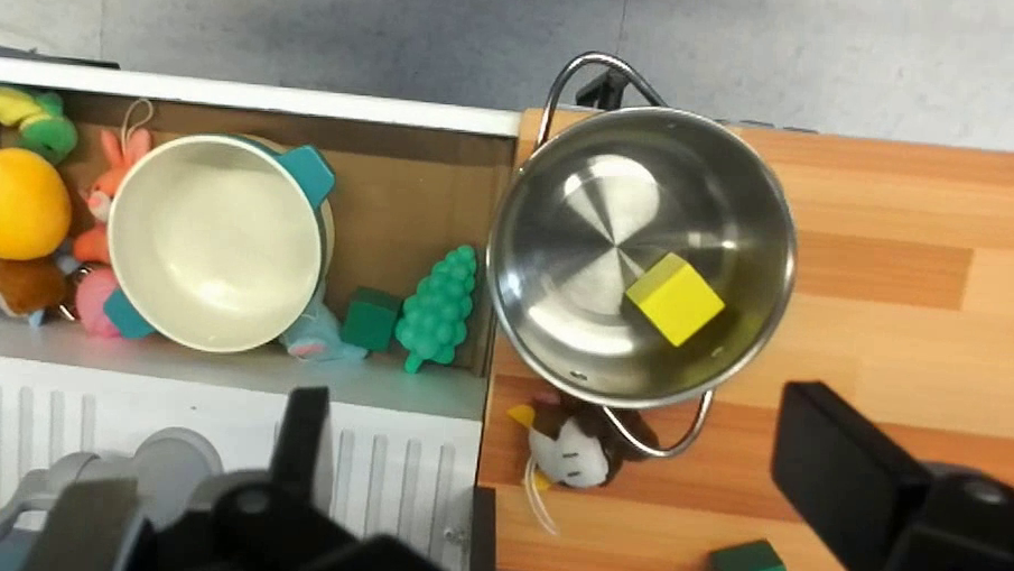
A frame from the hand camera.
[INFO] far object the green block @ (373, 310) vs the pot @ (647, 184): the green block
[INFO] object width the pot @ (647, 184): 137 mm
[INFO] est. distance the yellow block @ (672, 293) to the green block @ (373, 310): 188 mm
